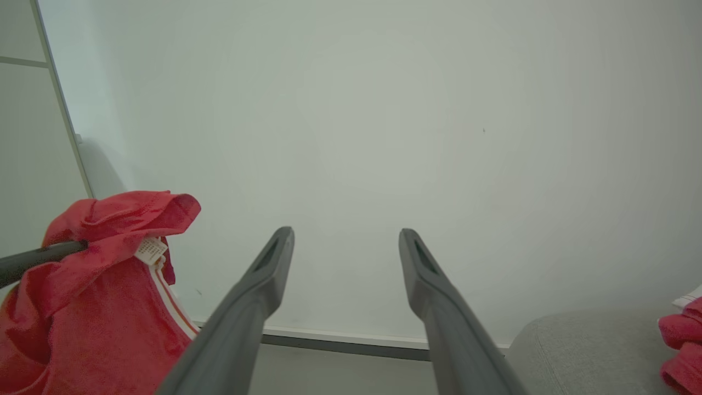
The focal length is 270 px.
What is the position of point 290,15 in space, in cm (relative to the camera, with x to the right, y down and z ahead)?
(-12.6, -44.3, 56.8)

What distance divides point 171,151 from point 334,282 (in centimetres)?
60.6

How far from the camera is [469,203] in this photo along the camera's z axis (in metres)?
0.589

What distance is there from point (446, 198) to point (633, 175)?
1.150ft

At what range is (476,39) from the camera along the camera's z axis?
1.614 ft

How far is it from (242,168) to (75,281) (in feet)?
1.867

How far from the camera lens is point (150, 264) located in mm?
239

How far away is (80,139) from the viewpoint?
2.807ft

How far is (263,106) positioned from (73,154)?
0.543 m

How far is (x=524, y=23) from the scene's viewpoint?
0.463 meters

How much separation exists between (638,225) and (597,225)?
0.245ft

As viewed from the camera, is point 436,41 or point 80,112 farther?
point 80,112

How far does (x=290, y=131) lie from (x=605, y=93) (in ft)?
2.094

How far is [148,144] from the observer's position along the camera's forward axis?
78.2 centimetres

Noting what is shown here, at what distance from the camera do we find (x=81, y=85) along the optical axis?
0.787 m

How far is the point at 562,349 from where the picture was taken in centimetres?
33.0

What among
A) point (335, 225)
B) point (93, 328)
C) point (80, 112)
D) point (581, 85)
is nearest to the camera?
point (93, 328)

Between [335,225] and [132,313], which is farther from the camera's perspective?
[335,225]

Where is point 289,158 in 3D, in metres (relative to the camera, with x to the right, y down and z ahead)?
(-0.150, -0.154, 0.673)

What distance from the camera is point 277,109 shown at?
0.643 m

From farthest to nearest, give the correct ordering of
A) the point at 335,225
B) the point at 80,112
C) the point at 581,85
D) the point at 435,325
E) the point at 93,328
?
the point at 80,112 > the point at 335,225 > the point at 581,85 > the point at 93,328 > the point at 435,325

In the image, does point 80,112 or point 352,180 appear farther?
point 80,112

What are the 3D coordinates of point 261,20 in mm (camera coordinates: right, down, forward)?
(-195, -447, 587)
